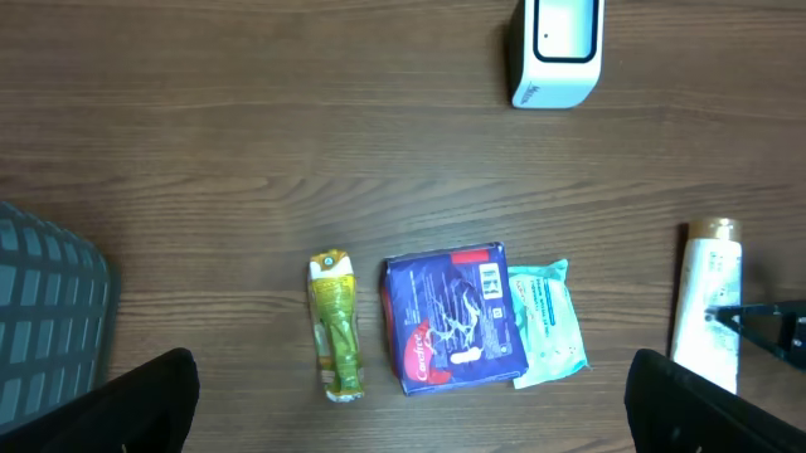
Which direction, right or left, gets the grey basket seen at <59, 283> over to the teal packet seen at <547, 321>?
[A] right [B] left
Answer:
A
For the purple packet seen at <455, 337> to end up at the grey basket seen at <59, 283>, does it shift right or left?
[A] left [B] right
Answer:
A
